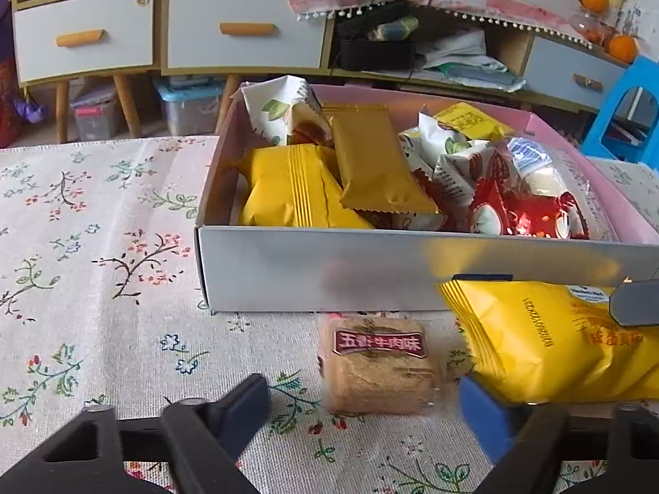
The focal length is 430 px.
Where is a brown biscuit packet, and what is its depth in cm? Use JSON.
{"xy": [380, 372], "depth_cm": 15.0}
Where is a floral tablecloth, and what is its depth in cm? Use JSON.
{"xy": [50, 254], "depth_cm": 18.9}
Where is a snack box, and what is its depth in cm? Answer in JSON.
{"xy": [425, 271], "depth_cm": 18.2}
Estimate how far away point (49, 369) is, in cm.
14.2
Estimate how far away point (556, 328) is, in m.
0.151
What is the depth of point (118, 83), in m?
0.811
